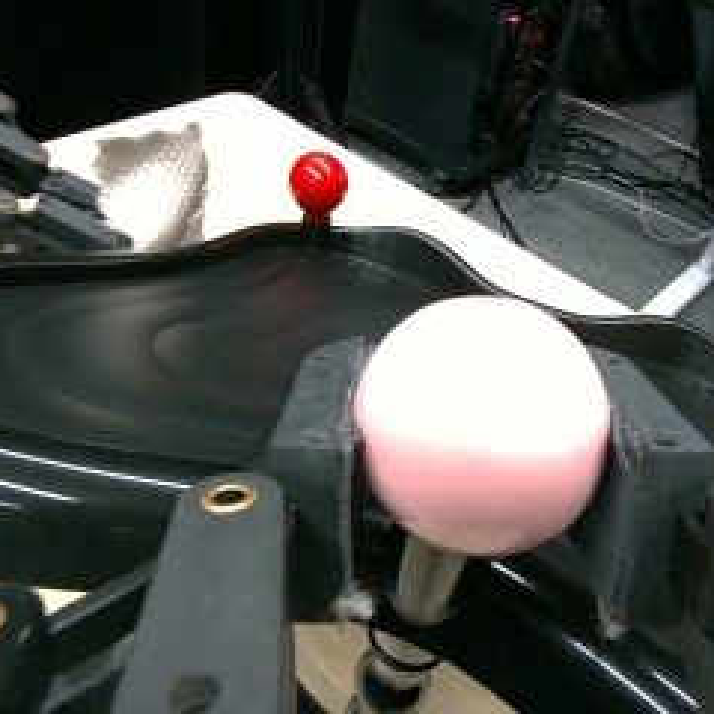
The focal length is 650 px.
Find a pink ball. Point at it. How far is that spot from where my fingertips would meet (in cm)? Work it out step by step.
Where the fingertips would meet: at (457, 394), depth ≈ 11.2 cm
Pink ball: at (480, 415), depth ≈ 7.7 cm
Forward = object depth - fingertip depth = 7.7 - 11.2 = -3.5 cm
Right of the fingertips ≈ 0.0 cm
Down from the fingertips ≈ 0.0 cm
Distance = sqrt(forward^2 + right^2 + down^2) = sqrt((-3.5)^2 + 0.0^2 + 0.0^2) = 3.5 cm
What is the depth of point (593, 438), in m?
0.081
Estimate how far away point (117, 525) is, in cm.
8.9
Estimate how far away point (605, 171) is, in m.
2.057
